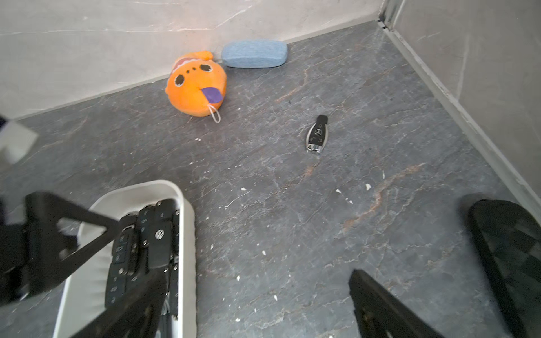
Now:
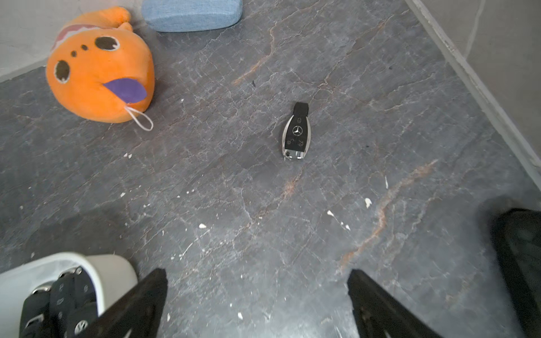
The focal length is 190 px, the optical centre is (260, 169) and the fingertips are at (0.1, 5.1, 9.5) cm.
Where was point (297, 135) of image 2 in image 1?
[317, 135]
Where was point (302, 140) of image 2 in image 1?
[321, 139]
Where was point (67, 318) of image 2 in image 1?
[149, 229]
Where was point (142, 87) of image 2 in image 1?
[220, 94]
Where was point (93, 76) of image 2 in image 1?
[196, 84]
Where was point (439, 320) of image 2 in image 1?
[421, 278]
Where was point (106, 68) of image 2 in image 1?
[204, 80]
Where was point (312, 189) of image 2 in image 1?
[326, 173]
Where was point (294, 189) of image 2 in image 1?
[313, 172]
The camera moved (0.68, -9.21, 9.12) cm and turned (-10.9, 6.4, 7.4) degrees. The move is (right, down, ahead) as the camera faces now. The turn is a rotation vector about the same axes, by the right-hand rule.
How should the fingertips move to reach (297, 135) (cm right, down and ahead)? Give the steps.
Match in image 1: (317, 135)
Lens distortion: small
With the camera's turn undone = (317, 135) rotated by (10.9, -6.4, -7.4) degrees = (290, 91)
Parallax in y = 91 - 135 = -44 px
Pixels from centre = 91 - 169 = -78 px
Depth = (focal length * move down - pixels from centre * move ahead) / parallax = (190 * (-9.21) - (-78) * 9.12) / (-44) = (-1749.9 - (-711.36)) / (-44) = -1038.54 / (-44) = 23.6 cm
Right of the camera ~ 4.6 cm
Down from the camera ~ -3.9 cm
Offset = (right, down, depth) - fingertips = (4.6, -3.9, 23.6) - (0.1, 5.1, 9.5) = (4.5, -9.0, 14.1) cm
Between the fingers? no
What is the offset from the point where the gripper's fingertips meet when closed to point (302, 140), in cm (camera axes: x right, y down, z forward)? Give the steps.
Match in image 1: (321, 139)
Lens distortion: small
With the camera's turn undone = (321, 139) rotated by (10.9, -6.4, -7.4) degrees = (294, 95)
Parallax in y = 95 - 140 = -45 px
Pixels from centre = 95 - 169 = -74 px
Depth = (focal length * move down - pixels from centre * move ahead) / parallax = (190 * (-9.21) - (-74) * 9.12) / (-45) = (-1749.9 - (-674.88)) / (-45) = -1075.02 / (-45) = 23.9 cm
Right of the camera ~ 5.4 cm
Down from the camera ~ -3.3 cm
Offset = (right, down, depth) - fingertips = (5.4, -3.3, 23.9) - (0.1, 5.1, 9.5) = (5.3, -8.4, 14.4) cm
Between the fingers? no
